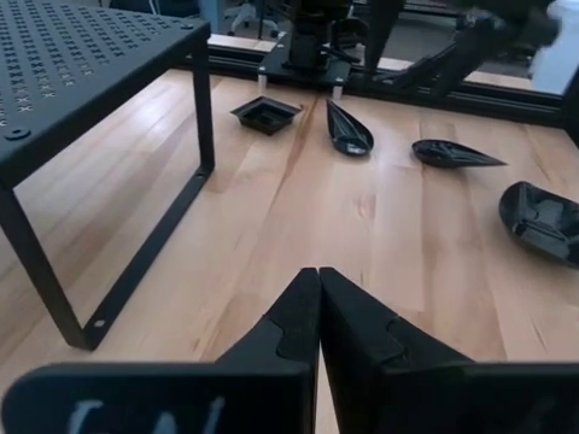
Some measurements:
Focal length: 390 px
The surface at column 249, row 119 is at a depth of 17.9 in.
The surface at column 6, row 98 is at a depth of 7.2 in.
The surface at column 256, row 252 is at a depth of 12.1 in.
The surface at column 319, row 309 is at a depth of 3.1 in.
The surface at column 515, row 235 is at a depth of 12.8 in.
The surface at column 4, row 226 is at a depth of 6.4 in.
